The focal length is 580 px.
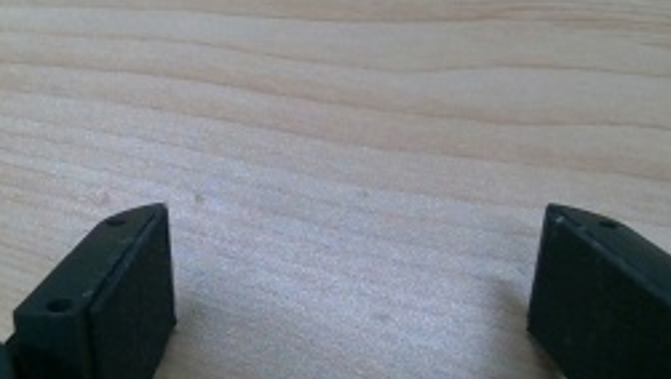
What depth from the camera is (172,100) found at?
0.420ft

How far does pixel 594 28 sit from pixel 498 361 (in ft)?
0.29

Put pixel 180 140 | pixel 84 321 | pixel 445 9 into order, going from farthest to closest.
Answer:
pixel 445 9
pixel 180 140
pixel 84 321

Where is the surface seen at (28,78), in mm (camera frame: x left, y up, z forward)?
(70, 25, 130)

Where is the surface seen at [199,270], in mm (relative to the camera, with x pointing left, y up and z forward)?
(26, -15, 107)

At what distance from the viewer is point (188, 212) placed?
0.11m

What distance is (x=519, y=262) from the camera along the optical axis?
110mm

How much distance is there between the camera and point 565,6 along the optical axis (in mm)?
148

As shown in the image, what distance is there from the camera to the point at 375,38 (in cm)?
14.0

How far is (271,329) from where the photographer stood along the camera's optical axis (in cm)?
10.1

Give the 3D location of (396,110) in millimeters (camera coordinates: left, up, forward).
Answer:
(-13, 17, 129)

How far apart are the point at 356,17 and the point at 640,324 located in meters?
0.10

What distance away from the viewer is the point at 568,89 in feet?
0.44

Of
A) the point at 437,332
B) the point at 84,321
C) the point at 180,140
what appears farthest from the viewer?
the point at 180,140

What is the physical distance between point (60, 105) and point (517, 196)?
10.0cm

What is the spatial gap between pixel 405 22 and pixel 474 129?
34mm

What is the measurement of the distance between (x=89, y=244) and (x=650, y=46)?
0.13 metres

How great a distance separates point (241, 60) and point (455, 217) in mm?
61

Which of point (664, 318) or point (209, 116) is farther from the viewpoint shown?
point (209, 116)

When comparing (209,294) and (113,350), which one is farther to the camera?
(209,294)

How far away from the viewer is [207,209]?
11.4cm

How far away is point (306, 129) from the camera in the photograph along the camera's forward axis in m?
0.12

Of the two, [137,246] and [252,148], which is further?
[252,148]
